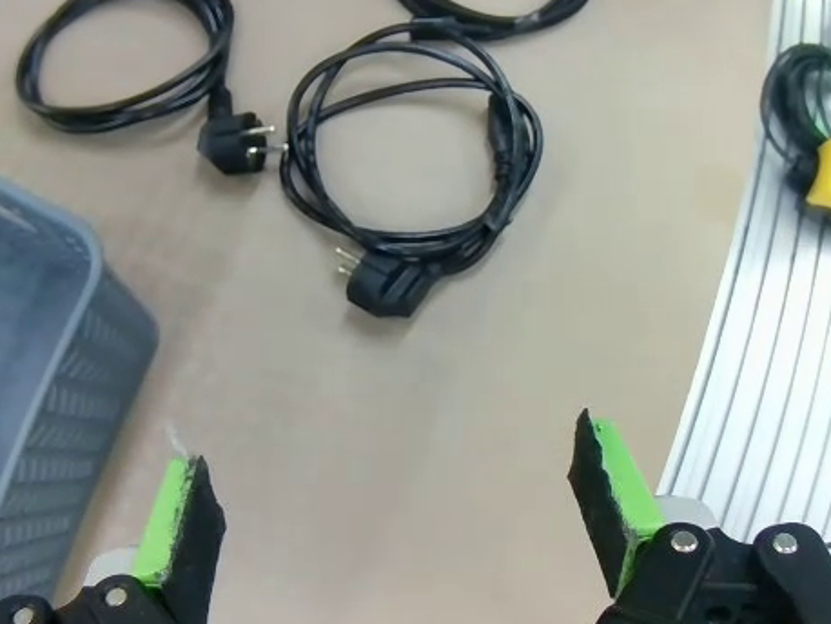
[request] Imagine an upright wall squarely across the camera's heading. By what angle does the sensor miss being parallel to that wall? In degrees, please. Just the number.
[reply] 76
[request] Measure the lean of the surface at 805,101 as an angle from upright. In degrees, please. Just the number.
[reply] 80
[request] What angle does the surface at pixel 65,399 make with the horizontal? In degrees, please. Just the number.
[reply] 85
